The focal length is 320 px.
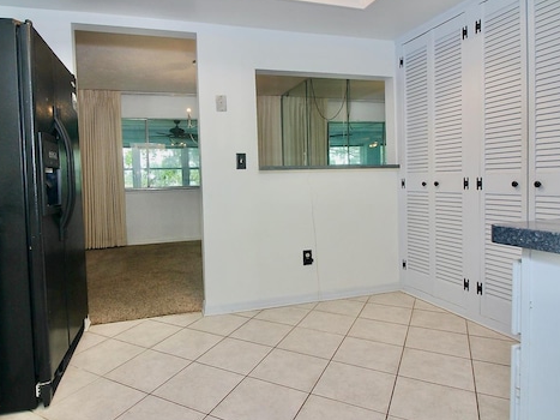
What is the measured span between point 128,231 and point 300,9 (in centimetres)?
427

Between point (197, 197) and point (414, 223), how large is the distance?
3683 mm

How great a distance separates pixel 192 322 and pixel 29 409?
3.64ft

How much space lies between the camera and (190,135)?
5.36 metres

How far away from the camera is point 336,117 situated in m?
5.10

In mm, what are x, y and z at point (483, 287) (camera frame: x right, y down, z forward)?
(1363, 518, 2352)

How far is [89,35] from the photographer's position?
2915 mm

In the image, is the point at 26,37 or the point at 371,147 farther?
the point at 371,147

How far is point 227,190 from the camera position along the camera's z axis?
2.50m

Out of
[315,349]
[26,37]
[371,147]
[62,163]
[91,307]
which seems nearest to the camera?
[26,37]

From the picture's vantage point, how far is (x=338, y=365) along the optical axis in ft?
6.06

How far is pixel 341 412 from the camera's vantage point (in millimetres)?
1476

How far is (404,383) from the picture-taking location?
5.56 feet

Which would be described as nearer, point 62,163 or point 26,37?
point 26,37

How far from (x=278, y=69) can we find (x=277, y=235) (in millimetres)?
1358

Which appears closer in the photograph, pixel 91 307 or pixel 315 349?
pixel 315 349

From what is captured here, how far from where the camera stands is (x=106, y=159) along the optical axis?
4.81 metres

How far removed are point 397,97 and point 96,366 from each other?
3.05 metres

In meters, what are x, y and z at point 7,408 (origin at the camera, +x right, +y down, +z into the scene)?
(-1.22, 0.88, 1.36)

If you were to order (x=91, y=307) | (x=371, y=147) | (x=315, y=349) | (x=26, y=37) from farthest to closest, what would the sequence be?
(x=371, y=147), (x=91, y=307), (x=315, y=349), (x=26, y=37)

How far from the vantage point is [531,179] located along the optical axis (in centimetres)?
205

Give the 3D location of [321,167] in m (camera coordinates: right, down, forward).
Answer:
(0.34, -0.36, 2.76)

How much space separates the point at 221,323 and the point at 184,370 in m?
0.62
